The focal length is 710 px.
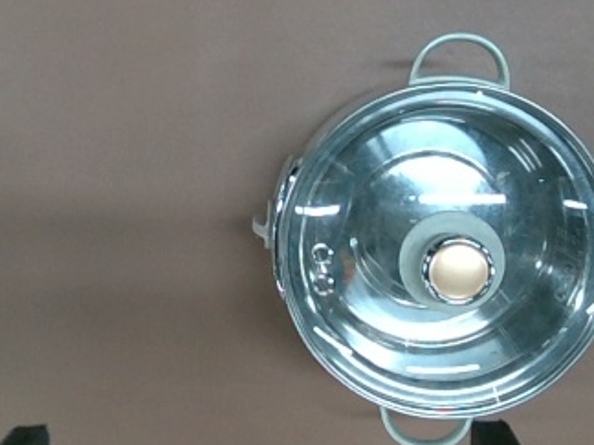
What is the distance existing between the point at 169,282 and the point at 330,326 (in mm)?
191

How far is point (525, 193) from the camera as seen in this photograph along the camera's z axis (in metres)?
0.565

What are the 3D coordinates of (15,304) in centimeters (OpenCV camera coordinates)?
(-26.1, 7.6, 66.7)

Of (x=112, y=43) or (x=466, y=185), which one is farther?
(x=112, y=43)

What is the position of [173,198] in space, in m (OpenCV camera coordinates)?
(-0.112, -0.022, 0.643)

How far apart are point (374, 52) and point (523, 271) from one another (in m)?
0.225

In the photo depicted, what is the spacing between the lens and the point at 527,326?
0.550 metres

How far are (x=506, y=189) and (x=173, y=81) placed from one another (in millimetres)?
302

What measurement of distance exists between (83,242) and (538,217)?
0.399m

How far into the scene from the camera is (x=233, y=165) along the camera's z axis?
0.636 metres

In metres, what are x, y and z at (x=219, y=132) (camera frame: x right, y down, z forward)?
(-0.069, -0.081, 0.632)

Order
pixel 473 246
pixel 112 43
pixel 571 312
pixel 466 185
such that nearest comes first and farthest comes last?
pixel 473 246, pixel 571 312, pixel 466 185, pixel 112 43

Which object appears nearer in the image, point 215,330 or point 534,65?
point 534,65

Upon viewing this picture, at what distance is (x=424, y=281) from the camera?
0.463 metres

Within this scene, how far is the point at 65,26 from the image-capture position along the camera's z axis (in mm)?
625

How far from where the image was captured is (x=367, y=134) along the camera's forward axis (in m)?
0.504

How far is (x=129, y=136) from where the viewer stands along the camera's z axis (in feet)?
2.090

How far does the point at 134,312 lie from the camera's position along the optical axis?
66.1cm

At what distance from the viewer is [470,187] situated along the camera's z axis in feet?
1.909

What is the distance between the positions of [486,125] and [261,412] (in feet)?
1.101

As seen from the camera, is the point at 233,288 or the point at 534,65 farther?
the point at 233,288

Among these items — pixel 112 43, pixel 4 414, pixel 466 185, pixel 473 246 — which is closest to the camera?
pixel 473 246

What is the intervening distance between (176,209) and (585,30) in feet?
1.289
